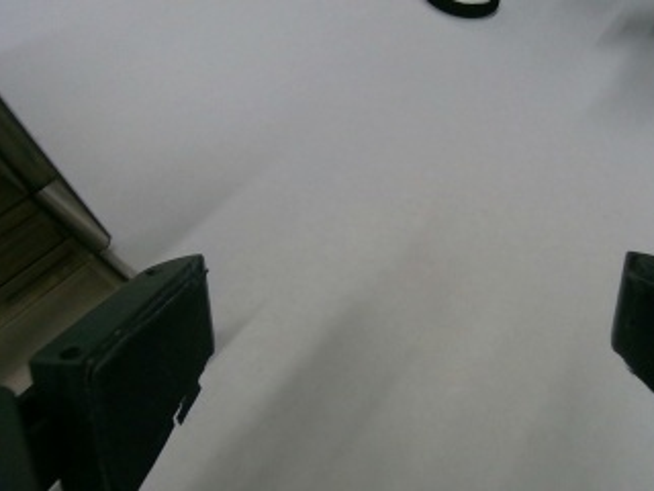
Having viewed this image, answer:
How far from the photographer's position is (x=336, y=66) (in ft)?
0.749

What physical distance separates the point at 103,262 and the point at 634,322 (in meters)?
0.164

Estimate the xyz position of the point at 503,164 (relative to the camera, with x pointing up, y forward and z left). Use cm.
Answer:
(3.7, 19.7, -8.2)

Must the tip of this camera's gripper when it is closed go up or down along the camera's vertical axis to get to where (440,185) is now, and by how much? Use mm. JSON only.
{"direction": "up", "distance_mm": 33}

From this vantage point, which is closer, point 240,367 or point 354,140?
point 240,367

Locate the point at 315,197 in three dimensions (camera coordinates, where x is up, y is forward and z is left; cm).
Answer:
(2.0, 18.5, 0.4)

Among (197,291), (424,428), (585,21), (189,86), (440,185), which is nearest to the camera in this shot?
(197,291)

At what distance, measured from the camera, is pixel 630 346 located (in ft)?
0.257

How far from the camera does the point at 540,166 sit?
0.198 metres

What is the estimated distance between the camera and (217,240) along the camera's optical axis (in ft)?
0.567

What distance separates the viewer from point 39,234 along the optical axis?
6.33 inches

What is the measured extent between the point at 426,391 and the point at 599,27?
0.834 feet

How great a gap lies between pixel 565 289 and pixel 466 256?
0.040 meters

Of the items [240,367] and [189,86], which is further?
[189,86]

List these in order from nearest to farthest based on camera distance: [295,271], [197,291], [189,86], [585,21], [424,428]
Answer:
1. [197,291]
2. [424,428]
3. [295,271]
4. [189,86]
5. [585,21]

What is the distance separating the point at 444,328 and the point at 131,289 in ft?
0.365

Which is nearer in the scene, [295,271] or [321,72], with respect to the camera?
[295,271]

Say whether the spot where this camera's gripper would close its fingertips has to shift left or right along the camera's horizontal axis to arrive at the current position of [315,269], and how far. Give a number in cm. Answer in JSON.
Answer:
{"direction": "left", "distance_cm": 2.4}

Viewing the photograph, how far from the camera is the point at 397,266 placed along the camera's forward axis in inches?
6.64

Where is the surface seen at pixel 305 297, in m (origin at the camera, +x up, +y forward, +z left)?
(-0.019, 0.162, 0.007)

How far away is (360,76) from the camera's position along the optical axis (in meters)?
0.225

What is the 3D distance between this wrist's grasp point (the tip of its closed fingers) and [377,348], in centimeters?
5.1

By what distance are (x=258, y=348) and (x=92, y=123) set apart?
0.129 m

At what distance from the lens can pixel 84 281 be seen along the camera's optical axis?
162 mm

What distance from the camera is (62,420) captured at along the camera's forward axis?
0.060 m

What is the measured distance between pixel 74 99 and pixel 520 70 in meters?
0.222

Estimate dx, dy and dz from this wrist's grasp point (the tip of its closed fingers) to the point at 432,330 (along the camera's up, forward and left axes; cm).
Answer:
(-2.4, 4.5, -1.8)
